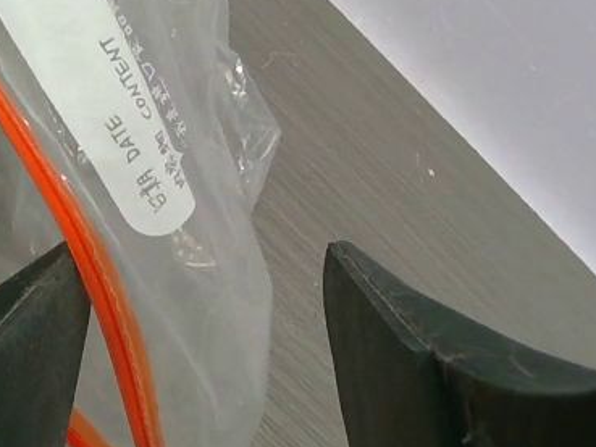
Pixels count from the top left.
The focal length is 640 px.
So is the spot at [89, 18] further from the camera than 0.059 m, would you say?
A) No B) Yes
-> B
